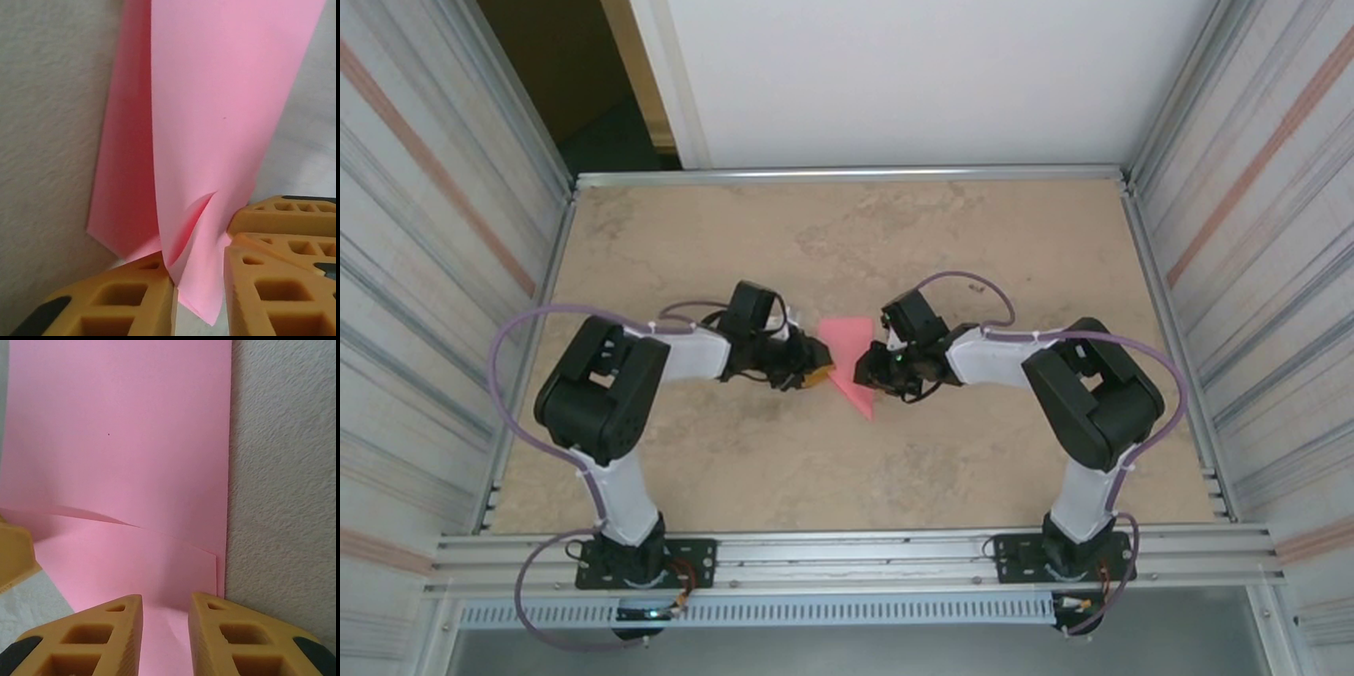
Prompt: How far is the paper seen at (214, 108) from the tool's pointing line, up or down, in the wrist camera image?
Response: Up 4.1 cm

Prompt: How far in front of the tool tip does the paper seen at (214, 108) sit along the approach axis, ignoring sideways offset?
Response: 2.6 cm

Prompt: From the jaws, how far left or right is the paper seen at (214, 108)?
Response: Right 0.5 cm

